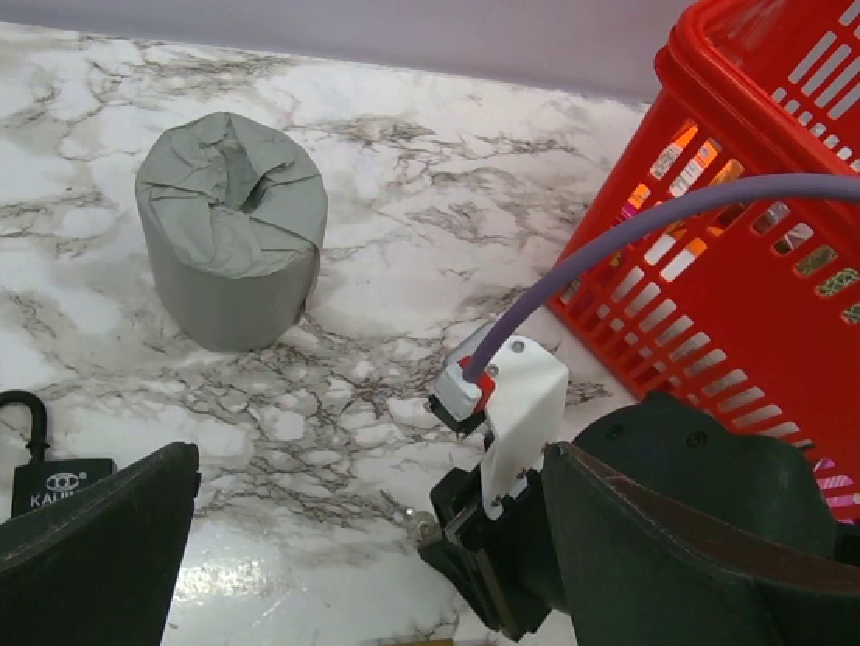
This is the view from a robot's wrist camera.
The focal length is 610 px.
[request] In a left-right flipped copy of this image, is the black KAIJING padlock to the left or right of the gripper?
[reply] Right
[request] If the photo were cut along a vertical line running between the black KAIJING padlock and the grey roll, which piece would hold the black KAIJING padlock, the left or right one?
[reply] Left
[request] Using the usual image convention with the origin at the top-left corner, which has a smaller row index: the black KAIJING padlock or the grey roll?
[reply] The grey roll
[request] Poking the grey roll so it moves toward the image's vertical centre line: left or right side?
[reply] Left
[request] If pixel rows were numbered from the bottom of the photo upward, which of the black KAIJING padlock or the grey roll would sit on a higher-numbered row?
[reply] The grey roll
